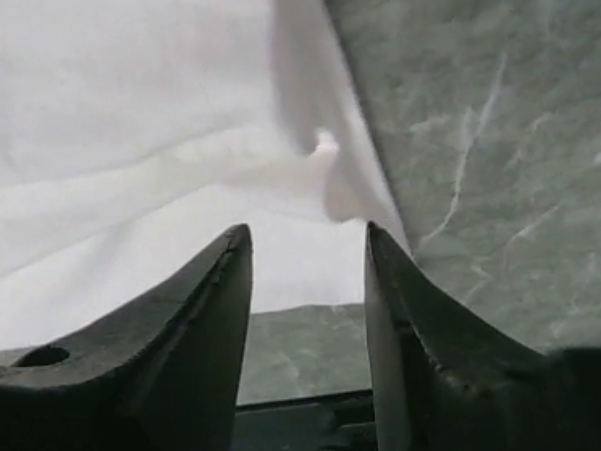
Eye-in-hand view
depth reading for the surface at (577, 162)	205mm
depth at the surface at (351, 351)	320mm
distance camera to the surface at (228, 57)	182mm
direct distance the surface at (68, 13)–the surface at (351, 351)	209mm
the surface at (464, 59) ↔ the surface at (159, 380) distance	135mm
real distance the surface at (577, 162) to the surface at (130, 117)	147mm
